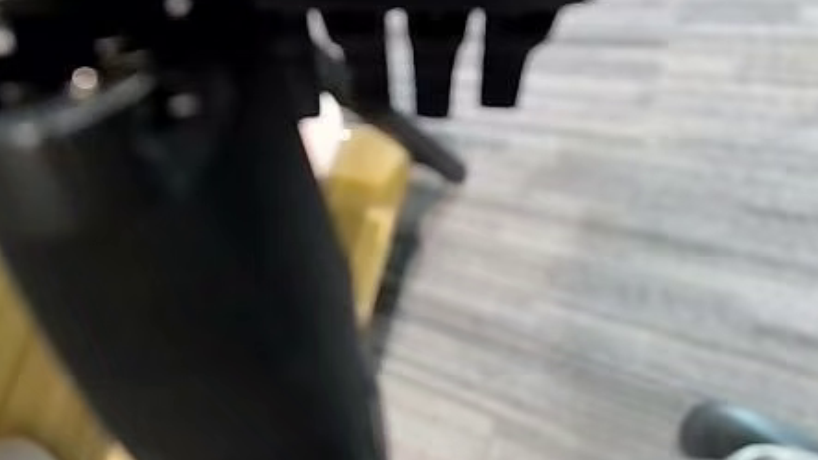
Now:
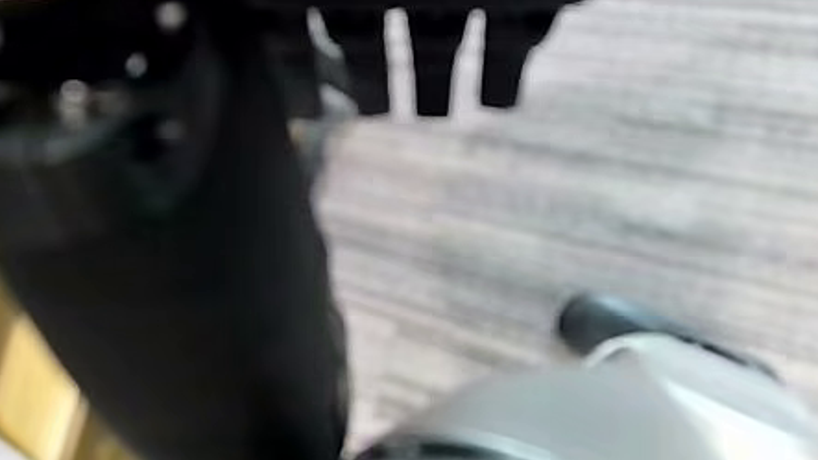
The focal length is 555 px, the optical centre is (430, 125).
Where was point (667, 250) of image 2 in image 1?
[809, 359]
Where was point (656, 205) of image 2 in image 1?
[793, 307]
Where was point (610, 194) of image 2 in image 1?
[736, 291]
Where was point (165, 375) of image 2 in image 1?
on the gripper
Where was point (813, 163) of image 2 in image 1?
out of view
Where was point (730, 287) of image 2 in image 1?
out of view
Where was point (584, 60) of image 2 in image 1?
[699, 142]
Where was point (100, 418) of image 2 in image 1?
on the gripper
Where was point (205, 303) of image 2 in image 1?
on the gripper
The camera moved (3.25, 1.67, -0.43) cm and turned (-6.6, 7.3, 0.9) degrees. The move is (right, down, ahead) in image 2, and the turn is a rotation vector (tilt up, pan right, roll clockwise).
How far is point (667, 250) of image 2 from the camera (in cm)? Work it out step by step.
Match in image 1: (809, 359)
Lens distortion: small
Corrected for the turn = (809, 359) rotated by (6.6, -7.3, -0.9) degrees = (704, 268)
Parallax in x = 704 - 667 = 37 px
Pixels from centre = 704 - 430 = 274 px
Depth = (focal length × move right - pixels from centre × move ahead) / parallax = (555 × 3.25 - 274 × (-0.43)) / 37 = (1803.75 - (-117.82)) / 37 = 1921.57 / 37 = 51.9 cm
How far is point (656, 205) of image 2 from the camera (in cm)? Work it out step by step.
Match in image 1: (793, 307)
Lens distortion: small
Corrected for the turn = (793, 307) rotated by (6.6, -7.3, -0.9) degrees = (693, 224)
Parallax in x = 693 - 656 = 37 px
Pixels from centre = 693 - 430 = 263 px
Depth = (focal length × move right - pixels from centre × move ahead) / parallax = (555 × 3.25 - 263 × (-0.43)) / 37 = (1803.75 - (-113.09)) / 37 = 1916.84 / 37 = 51.8 cm
